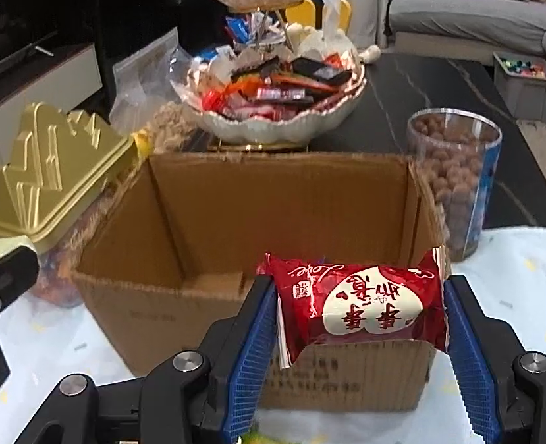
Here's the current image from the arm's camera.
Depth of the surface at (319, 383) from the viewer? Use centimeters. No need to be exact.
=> about 26 cm
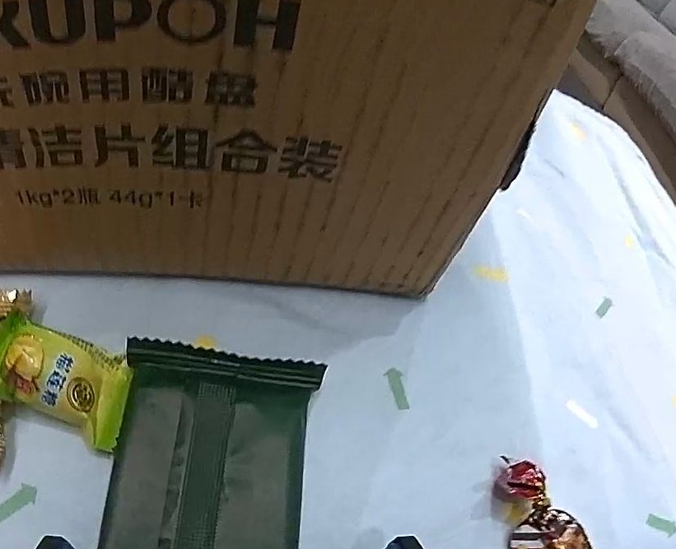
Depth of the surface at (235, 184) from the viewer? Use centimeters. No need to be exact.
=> about 12 cm
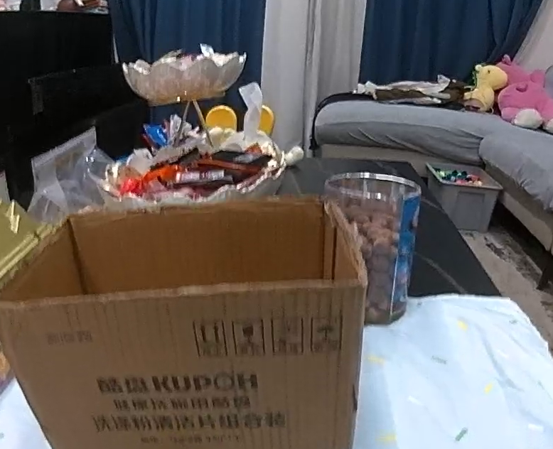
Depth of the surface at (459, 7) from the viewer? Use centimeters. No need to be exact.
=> about 236 cm
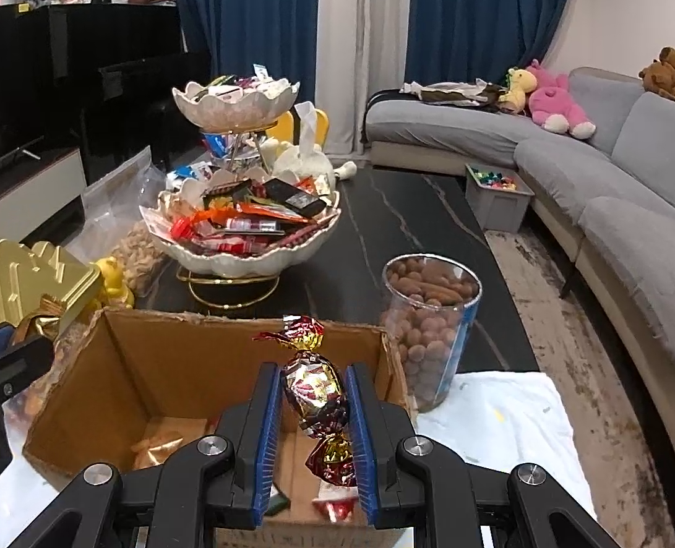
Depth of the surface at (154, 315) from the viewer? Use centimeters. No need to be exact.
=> about 27 cm
